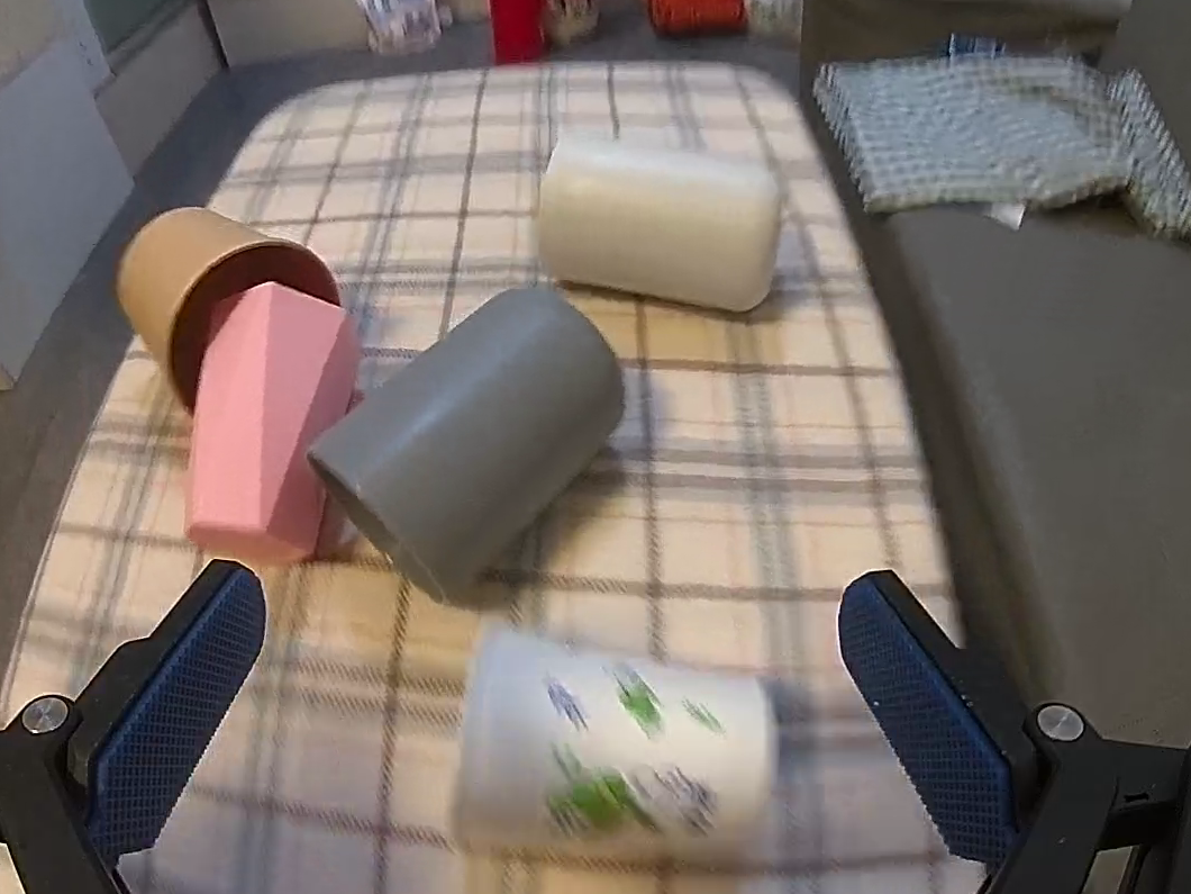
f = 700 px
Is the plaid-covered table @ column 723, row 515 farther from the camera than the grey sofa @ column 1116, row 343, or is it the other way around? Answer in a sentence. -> The farther one is the grey sofa.
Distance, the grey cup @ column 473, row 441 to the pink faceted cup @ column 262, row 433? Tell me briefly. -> Close to 8.0 centimetres.
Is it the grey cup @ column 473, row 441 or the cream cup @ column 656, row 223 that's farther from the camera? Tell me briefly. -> The cream cup, I'd say.
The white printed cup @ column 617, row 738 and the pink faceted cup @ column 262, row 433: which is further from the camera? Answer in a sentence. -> I think the pink faceted cup.
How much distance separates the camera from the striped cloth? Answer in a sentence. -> Its depth is about 70.4 centimetres.
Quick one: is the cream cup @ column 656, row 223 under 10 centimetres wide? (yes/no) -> yes
